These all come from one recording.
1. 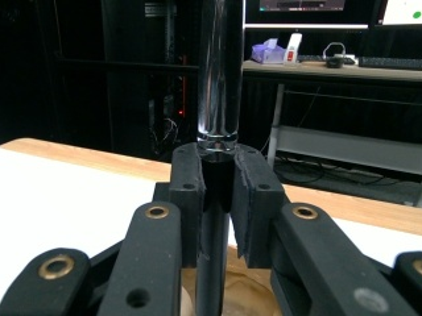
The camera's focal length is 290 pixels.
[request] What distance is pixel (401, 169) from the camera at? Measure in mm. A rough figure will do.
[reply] 1532
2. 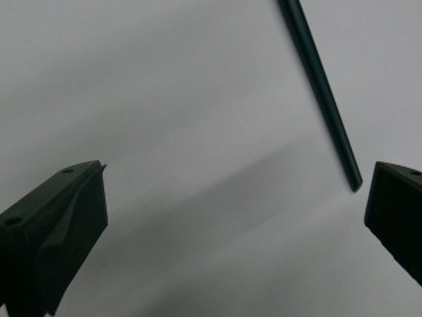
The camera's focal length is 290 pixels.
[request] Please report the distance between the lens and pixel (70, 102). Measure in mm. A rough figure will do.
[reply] 122
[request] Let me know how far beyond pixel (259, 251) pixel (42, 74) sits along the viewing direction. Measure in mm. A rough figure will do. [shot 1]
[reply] 1264
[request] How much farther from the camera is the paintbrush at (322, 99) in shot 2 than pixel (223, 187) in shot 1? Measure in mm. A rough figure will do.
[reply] 45
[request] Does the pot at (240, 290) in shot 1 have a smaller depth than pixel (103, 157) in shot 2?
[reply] Nope
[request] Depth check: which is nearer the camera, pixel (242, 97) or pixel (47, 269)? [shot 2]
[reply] pixel (47, 269)
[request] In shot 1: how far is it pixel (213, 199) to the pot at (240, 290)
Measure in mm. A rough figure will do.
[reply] 118
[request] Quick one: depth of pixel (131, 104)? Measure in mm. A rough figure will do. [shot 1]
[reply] 1506
